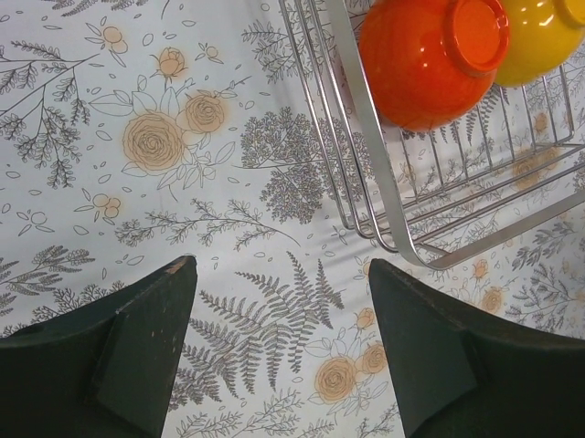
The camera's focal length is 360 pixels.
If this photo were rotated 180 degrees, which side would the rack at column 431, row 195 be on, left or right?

left

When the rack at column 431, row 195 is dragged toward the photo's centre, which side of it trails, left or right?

right

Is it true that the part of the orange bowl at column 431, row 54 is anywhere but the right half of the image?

no

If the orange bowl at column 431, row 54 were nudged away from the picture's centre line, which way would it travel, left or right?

right

